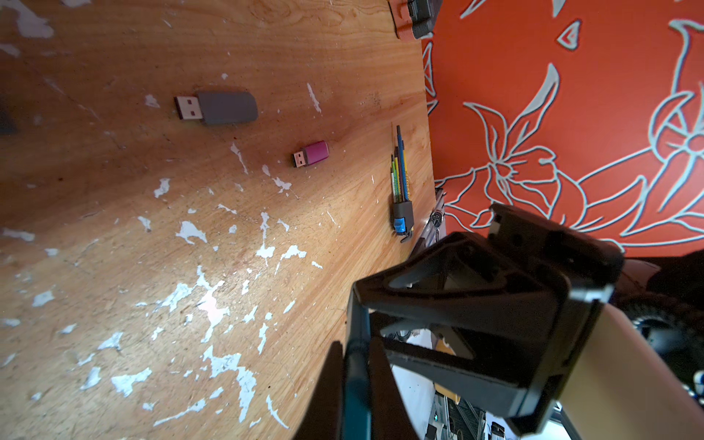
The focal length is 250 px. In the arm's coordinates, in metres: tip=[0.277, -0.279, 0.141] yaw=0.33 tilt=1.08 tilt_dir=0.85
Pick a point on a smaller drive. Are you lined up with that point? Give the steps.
Smaller drive: at (312, 154)
Going straight down, the gripper lands at: (196, 295)
Gap right in the picture ≈ 0.097 m
Gap up in the picture ≈ 0.100 m
Picture right, in the arm's axes = (cos(yaw), sin(yaw)) = (cos(0.33), sin(0.33)) = (0.946, 0.324)
Picture up, in the arm's axes = (-sin(yaw), cos(yaw)) = (-0.324, 0.946)
Move = gap right × picture right + gap up × picture up = 0.097 × (0.946, 0.324) + 0.100 × (-0.324, 0.946) = (0.059, 0.126) m
Target = tip + move = (0.277, -0.279) + (0.059, 0.126) = (0.336, -0.153) m
Distance to move = √(0.059² + 0.126²) = 0.139 m
Lined up (within 0.02 m)? 0.139 ≥ 0.02, so no
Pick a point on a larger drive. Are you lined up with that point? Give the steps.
Larger drive: at (217, 108)
Going straight down, the gripper lands at: (196, 295)
Gap right in the picture ≈ 0.008 m
Gap up in the picture ≈ 0.113 m
Picture right, in the arm's axes = (cos(yaw), sin(yaw)) = (cos(0.33), sin(0.33)) = (0.946, 0.324)
Picture up, in the arm's axes = (-sin(yaw), cos(yaw)) = (-0.324, 0.946)
Move = gap right × picture right + gap up × picture up = 0.008 × (0.946, 0.324) + 0.113 × (-0.324, 0.946) = (-0.029, 0.109) m
Target = tip + move = (0.277, -0.279) + (-0.029, 0.109) = (0.248, -0.170) m
Distance to move = √((-0.029)² + 0.109²) = 0.113 m
Lined up (within 0.02 m)? 0.113 ≥ 0.02, so no
